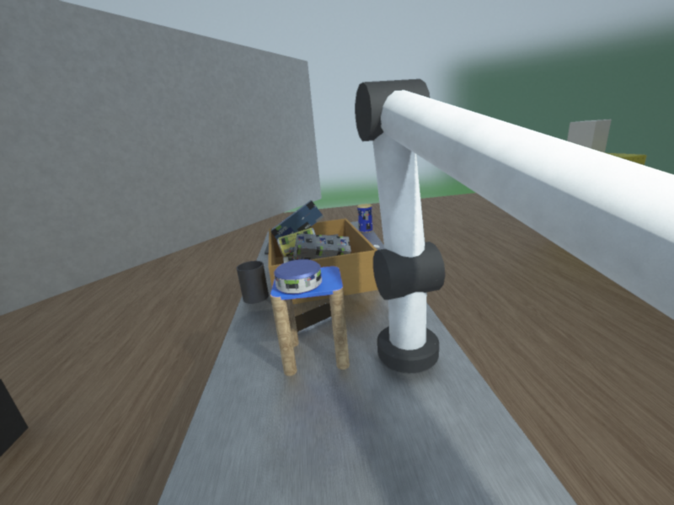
Work out which of the can at pixel (365, 218) and the mug at pixel (253, 282) is closer to the camera.
Answer: The mug
I'd like to know which is nearer the camera: the phone at pixel (312, 318) or the spot at pixel (553, 173).
Answer: The spot at pixel (553, 173)
Relative to the camera, is the spot at pixel (302, 289) nearer than the spot at pixel (516, 379)?
Answer: Yes
Is the spot at pixel (336, 427) further back in the scene than the spot at pixel (279, 241)?
Answer: No
